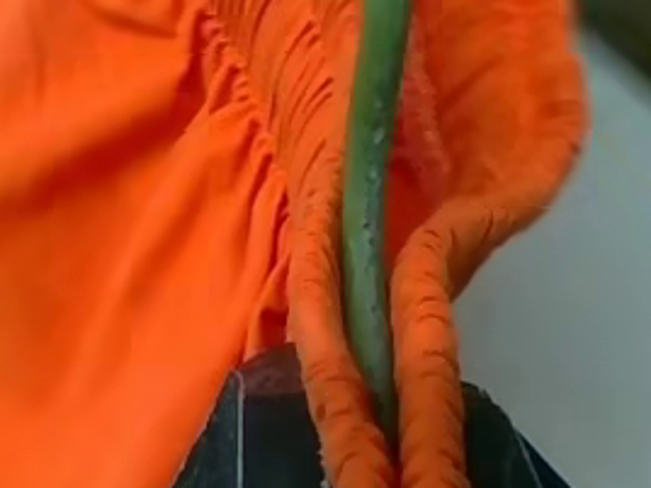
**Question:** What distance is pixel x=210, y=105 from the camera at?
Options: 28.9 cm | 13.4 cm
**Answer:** 13.4 cm

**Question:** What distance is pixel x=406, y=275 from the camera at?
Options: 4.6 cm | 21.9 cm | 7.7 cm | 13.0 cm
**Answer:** 7.7 cm

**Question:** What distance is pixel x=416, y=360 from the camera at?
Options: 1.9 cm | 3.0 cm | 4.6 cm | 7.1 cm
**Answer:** 7.1 cm

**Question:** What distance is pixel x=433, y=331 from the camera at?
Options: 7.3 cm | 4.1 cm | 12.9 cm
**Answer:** 7.3 cm

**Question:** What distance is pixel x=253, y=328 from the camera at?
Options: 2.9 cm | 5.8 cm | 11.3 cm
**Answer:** 11.3 cm

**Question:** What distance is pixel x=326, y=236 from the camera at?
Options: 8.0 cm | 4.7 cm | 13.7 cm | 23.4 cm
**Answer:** 8.0 cm

